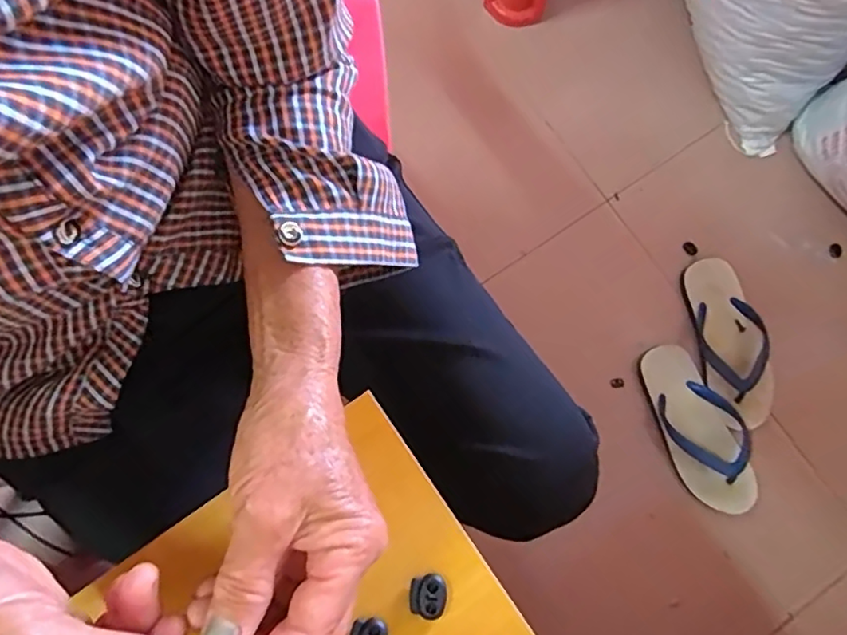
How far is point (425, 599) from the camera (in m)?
0.308
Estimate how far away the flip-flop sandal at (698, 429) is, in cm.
81.7
